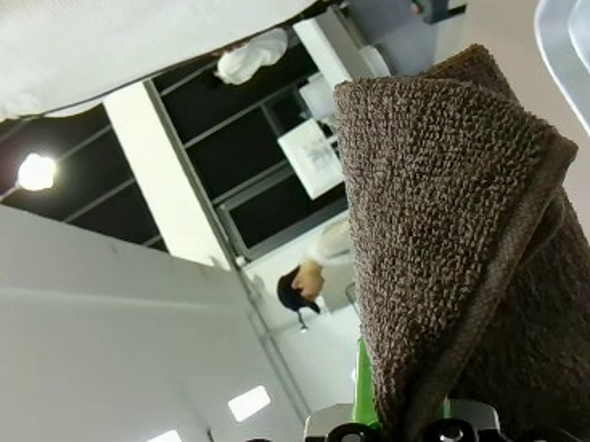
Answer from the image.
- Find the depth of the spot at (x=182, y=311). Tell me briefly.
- Approximately 445 centimetres.
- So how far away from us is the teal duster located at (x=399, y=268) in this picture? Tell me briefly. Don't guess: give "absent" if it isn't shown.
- absent
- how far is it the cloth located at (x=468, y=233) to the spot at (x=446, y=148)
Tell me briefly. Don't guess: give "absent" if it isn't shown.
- Around 2 centimetres, point to point.
